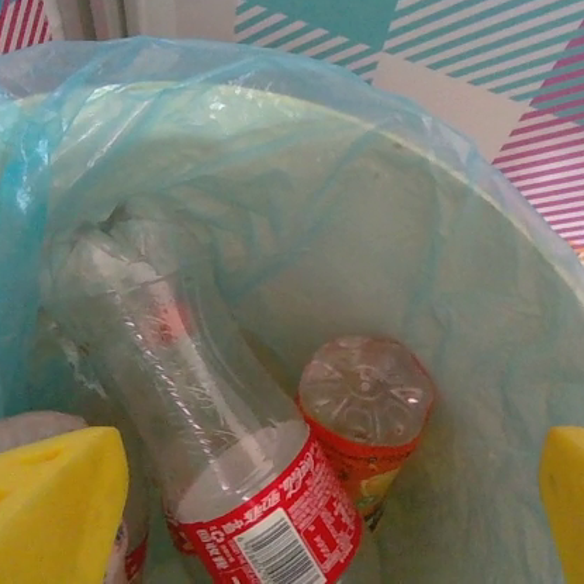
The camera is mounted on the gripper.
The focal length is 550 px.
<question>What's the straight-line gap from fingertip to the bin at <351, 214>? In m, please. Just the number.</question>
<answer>0.148</answer>
